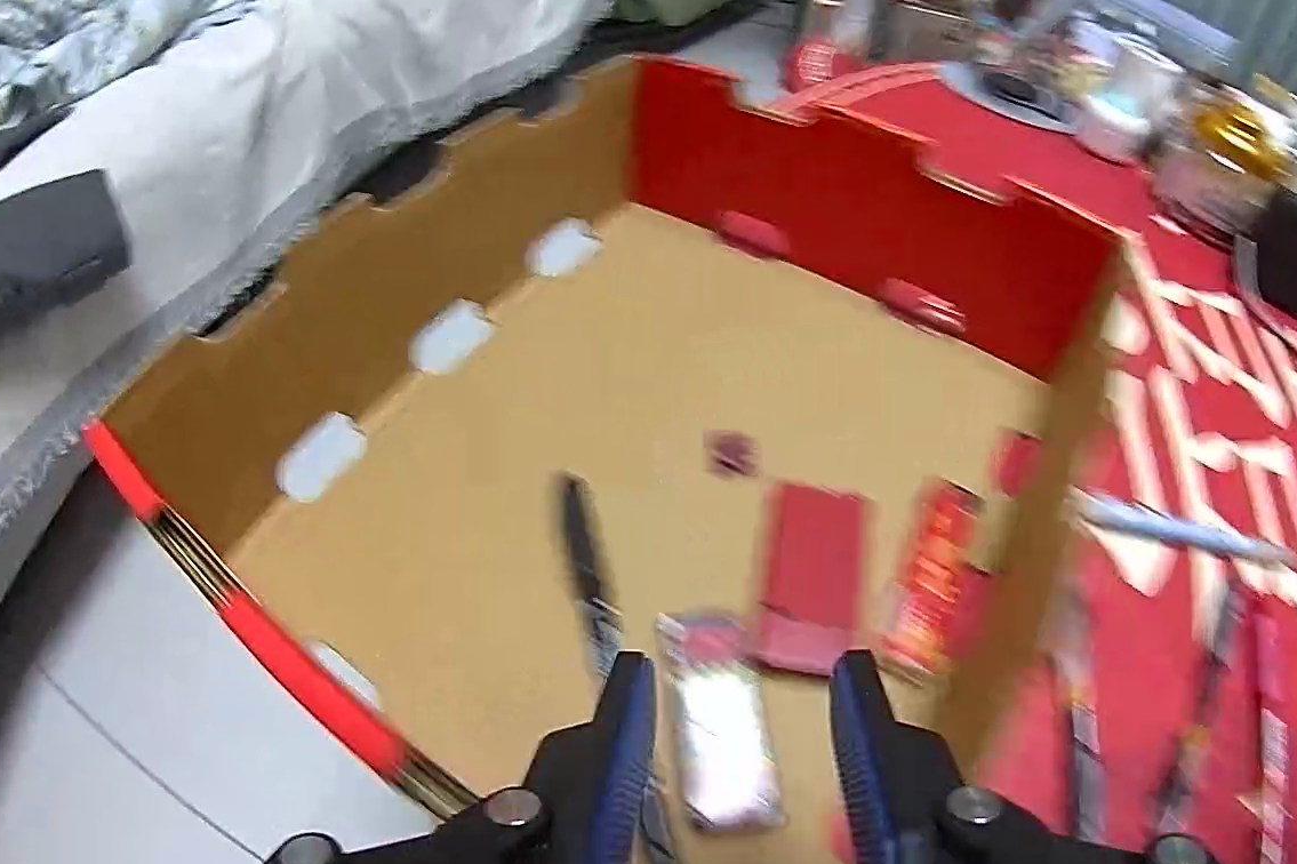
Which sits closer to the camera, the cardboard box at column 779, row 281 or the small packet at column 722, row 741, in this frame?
small packet
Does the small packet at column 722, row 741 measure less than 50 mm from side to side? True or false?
true
